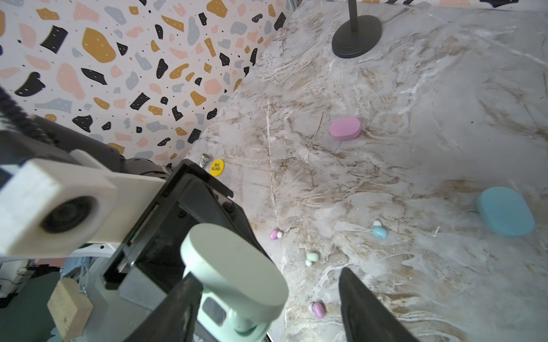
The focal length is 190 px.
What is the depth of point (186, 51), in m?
0.57
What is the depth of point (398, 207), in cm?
32.1
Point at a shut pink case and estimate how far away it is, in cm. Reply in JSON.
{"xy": [345, 127], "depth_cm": 39.0}
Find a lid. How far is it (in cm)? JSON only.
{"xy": [237, 266], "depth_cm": 9.0}
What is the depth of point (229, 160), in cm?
54.3
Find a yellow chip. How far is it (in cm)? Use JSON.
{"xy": [217, 167], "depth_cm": 55.1}
